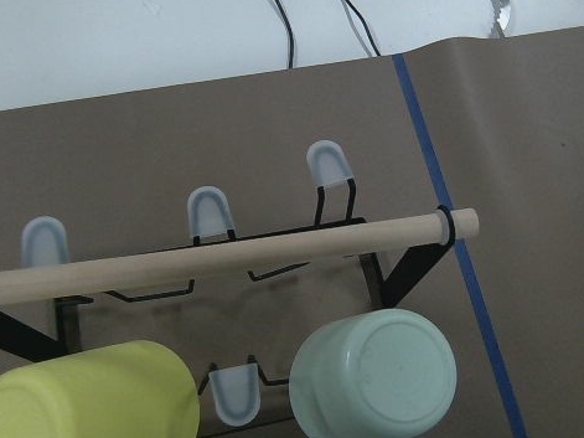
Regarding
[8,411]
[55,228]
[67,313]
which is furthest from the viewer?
[67,313]

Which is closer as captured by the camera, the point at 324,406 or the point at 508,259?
the point at 324,406

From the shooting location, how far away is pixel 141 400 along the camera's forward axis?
0.271 metres

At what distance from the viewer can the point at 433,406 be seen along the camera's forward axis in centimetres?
25.6

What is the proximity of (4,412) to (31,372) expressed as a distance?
0.019 m

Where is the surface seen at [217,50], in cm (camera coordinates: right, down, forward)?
(-7.9, -18.0, 62.4)

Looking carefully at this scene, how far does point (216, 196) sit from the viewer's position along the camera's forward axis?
284 millimetres

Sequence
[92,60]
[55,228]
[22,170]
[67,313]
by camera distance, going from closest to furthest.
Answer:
[55,228] < [67,313] < [22,170] < [92,60]

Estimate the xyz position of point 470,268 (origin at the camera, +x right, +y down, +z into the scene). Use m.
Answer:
(0.141, 0.039, 0.445)

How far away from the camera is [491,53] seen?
515 mm

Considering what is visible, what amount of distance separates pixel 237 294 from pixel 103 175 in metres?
0.143

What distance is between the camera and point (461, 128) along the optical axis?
0.489 m

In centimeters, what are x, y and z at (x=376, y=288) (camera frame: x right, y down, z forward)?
(6.4, 5.3, 43.6)

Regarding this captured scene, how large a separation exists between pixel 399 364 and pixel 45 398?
0.503 ft

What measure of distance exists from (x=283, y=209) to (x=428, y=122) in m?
0.149

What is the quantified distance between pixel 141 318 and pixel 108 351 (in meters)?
0.133

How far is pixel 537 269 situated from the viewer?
1.464ft

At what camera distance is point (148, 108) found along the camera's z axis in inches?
19.09

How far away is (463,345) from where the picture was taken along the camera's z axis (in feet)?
1.391

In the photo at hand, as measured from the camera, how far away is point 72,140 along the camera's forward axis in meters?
0.472

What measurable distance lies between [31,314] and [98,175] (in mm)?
115

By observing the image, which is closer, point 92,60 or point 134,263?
point 134,263

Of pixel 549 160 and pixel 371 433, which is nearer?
pixel 371 433
